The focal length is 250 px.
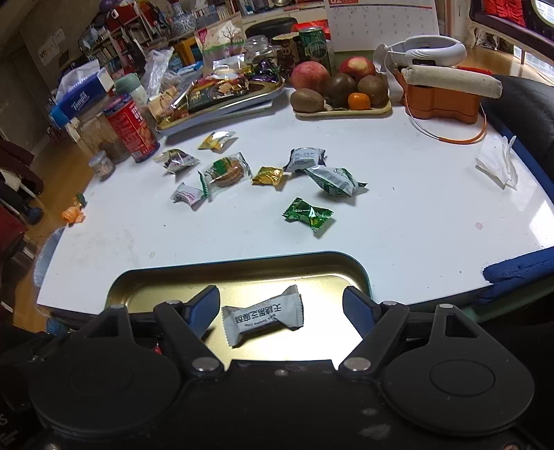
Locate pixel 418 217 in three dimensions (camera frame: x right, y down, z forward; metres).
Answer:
(0.160, -0.010, 0.276)

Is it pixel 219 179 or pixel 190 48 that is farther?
pixel 190 48

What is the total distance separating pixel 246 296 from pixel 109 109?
47.8cm

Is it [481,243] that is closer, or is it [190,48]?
[481,243]

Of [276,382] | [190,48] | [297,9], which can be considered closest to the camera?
[276,382]

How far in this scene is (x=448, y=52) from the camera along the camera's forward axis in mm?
305

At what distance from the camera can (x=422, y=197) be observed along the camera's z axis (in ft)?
0.956

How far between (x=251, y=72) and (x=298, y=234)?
16.95 inches

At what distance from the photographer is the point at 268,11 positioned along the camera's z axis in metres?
1.764

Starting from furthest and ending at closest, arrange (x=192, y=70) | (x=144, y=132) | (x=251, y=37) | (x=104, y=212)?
(x=192, y=70) > (x=251, y=37) > (x=144, y=132) > (x=104, y=212)

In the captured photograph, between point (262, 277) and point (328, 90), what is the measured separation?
36.4 cm

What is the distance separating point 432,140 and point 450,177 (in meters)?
0.087

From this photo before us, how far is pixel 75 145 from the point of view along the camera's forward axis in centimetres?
199.4

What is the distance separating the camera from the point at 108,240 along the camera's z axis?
389 mm

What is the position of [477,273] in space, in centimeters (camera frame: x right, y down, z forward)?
(20.8, 5.1, 21.6)

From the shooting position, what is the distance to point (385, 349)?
2.40 inches

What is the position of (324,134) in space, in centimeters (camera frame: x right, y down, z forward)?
(6.9, -15.4, 41.1)

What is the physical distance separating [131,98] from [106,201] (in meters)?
0.231

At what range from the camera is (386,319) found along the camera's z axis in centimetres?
7.8

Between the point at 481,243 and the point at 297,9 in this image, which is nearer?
the point at 481,243

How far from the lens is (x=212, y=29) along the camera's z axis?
2.001ft

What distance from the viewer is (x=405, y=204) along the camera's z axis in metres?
0.293

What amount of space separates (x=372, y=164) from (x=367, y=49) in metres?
0.325
